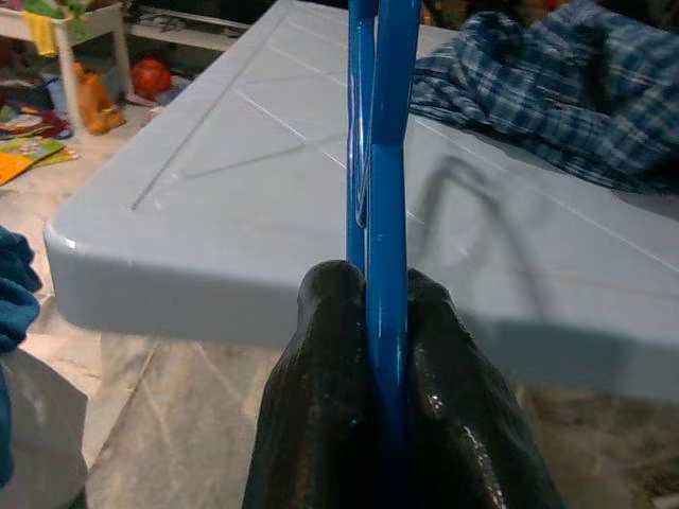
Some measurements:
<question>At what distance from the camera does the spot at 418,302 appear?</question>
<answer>7.6 centimetres.</answer>
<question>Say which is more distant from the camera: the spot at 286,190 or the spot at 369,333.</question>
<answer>The spot at 286,190.</answer>
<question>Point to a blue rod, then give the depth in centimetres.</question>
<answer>384,190, 7.9 centimetres</answer>
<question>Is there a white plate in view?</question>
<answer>No.</answer>
